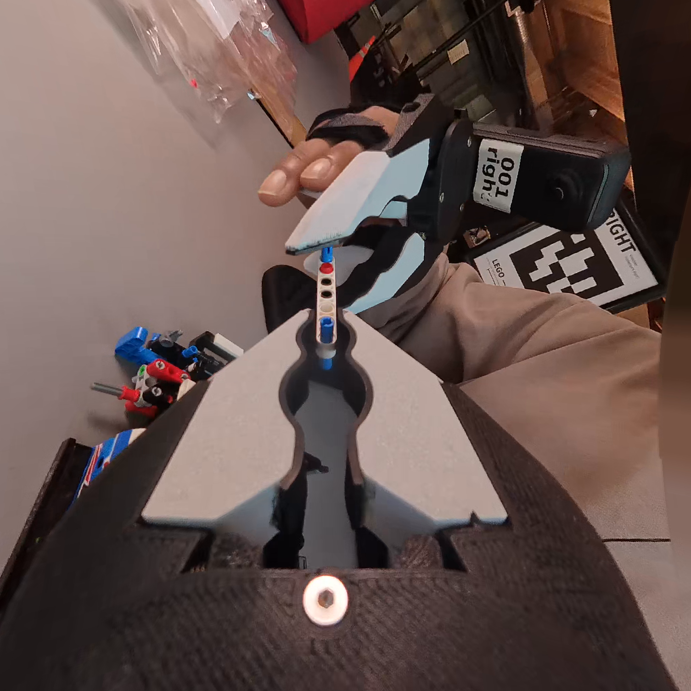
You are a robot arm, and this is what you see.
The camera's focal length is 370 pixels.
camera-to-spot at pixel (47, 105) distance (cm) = 23.2
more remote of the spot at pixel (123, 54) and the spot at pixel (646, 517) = spot at pixel (123, 54)
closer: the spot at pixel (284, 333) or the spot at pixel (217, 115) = spot at pixel (284, 333)
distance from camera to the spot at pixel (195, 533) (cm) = 6.1
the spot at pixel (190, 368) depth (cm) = 22.5
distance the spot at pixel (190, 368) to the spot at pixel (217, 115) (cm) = 29.2
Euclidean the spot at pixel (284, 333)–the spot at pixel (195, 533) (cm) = 6.5
